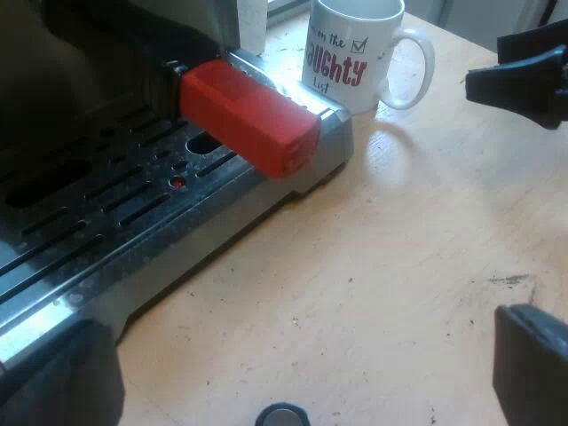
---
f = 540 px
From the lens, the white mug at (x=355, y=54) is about 18.1 in away.
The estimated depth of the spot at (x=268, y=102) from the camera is 6.8 in.
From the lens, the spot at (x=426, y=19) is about 51.1 in away.
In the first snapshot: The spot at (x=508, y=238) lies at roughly 16.4 in from the camera.
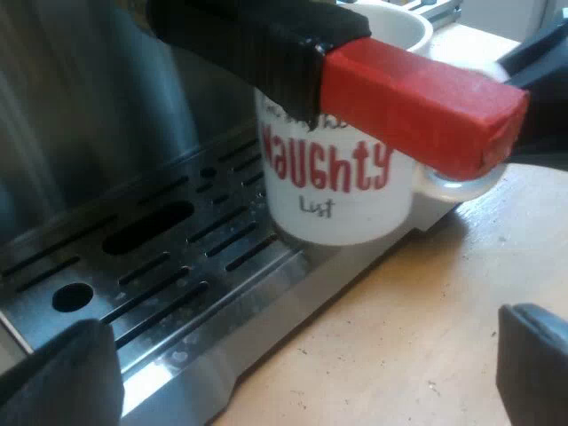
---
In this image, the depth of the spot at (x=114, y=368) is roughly 4.6 in.
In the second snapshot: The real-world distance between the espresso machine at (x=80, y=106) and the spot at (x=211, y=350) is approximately 5.7 in.
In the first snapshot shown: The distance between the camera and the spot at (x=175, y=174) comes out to 13.4 in.
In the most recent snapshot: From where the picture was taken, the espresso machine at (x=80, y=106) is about 11.1 in away.
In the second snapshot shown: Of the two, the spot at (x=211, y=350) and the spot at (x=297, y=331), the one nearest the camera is the spot at (x=211, y=350).
